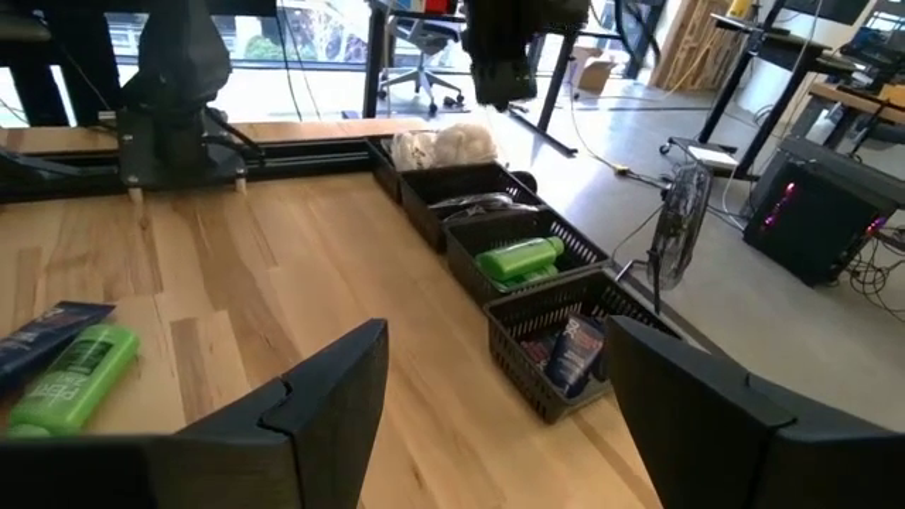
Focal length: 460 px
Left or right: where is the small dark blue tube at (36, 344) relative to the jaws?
left

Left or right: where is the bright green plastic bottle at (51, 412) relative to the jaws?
left

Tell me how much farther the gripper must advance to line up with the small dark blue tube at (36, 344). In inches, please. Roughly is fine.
7 inches

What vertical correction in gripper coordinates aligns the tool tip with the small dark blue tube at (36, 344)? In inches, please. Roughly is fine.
down by 5 inches

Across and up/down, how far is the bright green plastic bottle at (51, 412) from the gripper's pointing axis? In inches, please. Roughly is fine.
left by 10 inches, down by 5 inches

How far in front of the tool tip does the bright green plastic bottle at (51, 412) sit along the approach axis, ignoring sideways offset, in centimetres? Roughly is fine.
13 centimetres

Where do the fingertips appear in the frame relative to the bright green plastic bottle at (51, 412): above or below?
above

